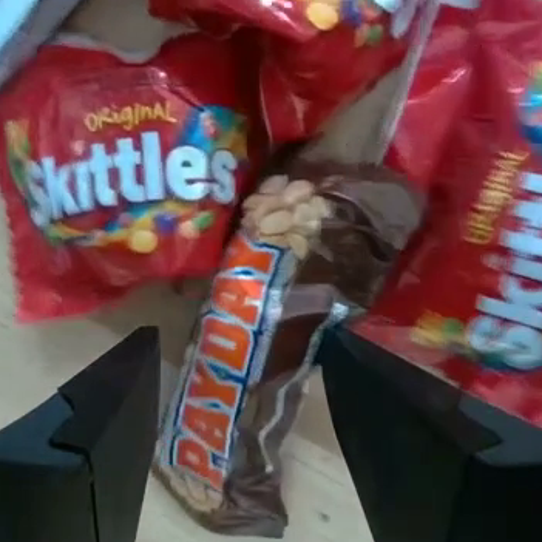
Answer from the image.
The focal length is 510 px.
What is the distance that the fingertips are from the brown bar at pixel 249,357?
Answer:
5mm.
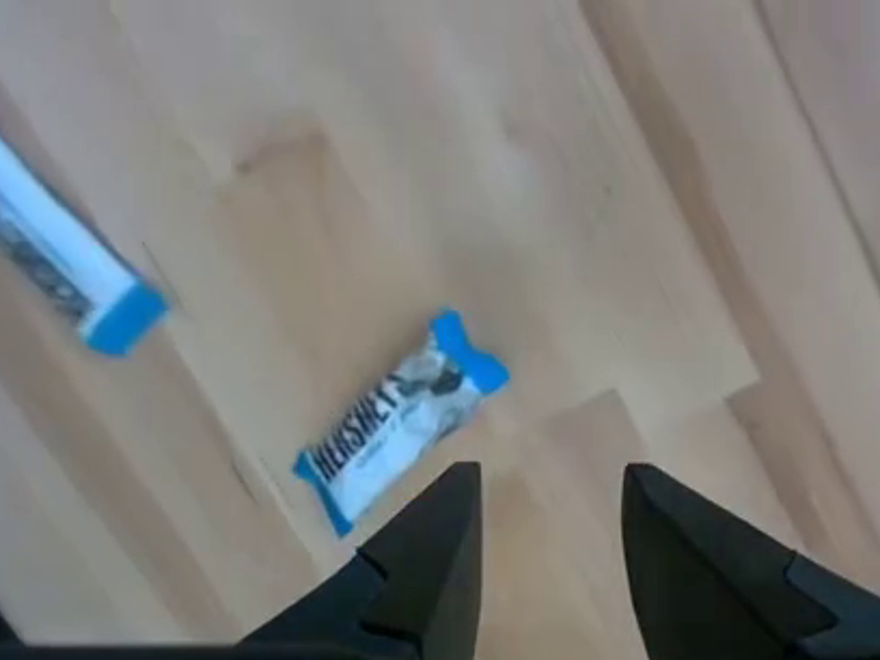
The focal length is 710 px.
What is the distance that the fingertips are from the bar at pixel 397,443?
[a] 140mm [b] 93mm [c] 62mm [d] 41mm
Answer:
[a]
